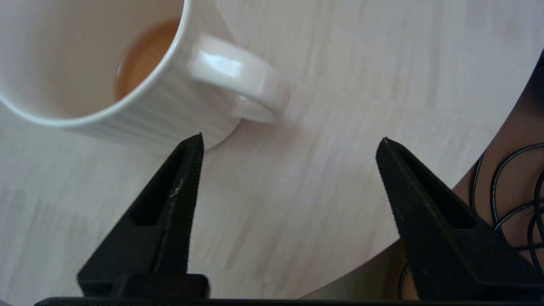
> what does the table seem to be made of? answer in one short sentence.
it looks like pale wood or a wood-look laminate.
> Pixel (66, 104) or pixel (384, 113), which one's closer?
Pixel (66, 104)
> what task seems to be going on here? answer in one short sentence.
the gripper seems to be reaching toward the mug, maybe to grab it by the handle.
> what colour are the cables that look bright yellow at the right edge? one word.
black
> What depth would a depth sensor at the camera report for pixel (420, 142)? In cm, please. No need to be exact. Don't use digits.
Sixteen centimetres
> Does pixel (423, 60) appear deeper in the image than pixel (154, 87)?
Yes
> Say which is more distant from the camera: the cup seen at (85, 63) or pixel (185, 43).
The cup seen at (85, 63)
